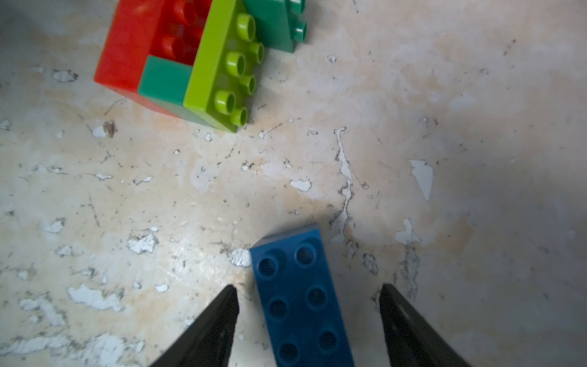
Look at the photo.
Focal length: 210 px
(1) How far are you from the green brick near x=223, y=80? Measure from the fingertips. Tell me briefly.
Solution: My estimate: 96 mm.
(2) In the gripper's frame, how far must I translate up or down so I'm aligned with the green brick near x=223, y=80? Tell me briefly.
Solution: Go 84 mm up.
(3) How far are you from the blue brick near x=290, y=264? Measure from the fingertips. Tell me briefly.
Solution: My estimate: 20 mm.
